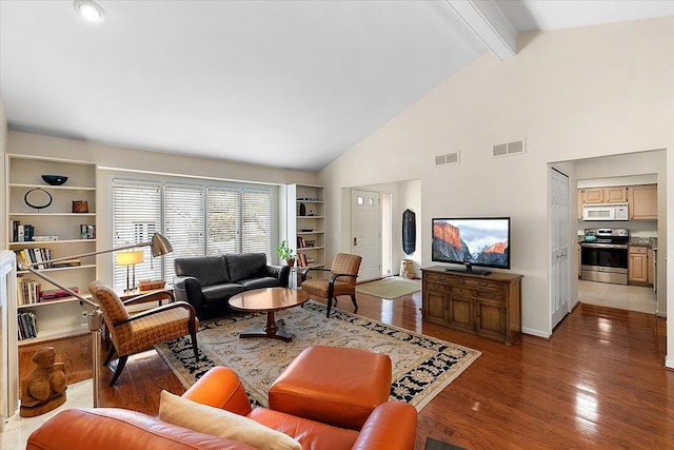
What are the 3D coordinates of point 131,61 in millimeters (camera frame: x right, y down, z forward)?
(-2049, -1625, 3053)

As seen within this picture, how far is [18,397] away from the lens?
2.07 m

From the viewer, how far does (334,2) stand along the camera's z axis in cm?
292

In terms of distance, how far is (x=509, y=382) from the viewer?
8.90 ft

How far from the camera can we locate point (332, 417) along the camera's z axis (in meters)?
1.61

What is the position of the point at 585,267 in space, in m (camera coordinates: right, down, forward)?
(5.53, 0.94, 6.84)

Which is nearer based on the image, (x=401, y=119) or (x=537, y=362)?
(x=537, y=362)

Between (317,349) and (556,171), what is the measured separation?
12.4 ft

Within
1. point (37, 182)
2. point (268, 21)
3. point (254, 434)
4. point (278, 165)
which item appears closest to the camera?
point (254, 434)

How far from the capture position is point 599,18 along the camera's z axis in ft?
10.3

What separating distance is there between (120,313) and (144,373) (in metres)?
0.68

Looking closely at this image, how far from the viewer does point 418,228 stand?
7.89 m

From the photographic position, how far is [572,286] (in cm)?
482

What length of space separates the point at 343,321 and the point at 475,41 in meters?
4.01

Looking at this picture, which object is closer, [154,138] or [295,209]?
[154,138]

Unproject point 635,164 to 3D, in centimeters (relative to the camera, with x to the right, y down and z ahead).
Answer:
(458, -92, 470)

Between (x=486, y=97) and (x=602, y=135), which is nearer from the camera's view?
(x=602, y=135)

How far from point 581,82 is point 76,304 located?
6.78 metres

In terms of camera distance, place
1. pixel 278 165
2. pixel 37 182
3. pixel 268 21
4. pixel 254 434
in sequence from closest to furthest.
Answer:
1. pixel 254 434
2. pixel 268 21
3. pixel 37 182
4. pixel 278 165

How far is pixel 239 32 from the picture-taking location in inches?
118

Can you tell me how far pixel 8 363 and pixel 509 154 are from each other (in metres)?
5.10

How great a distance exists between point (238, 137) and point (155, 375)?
11.2 ft

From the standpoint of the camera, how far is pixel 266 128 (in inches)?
186
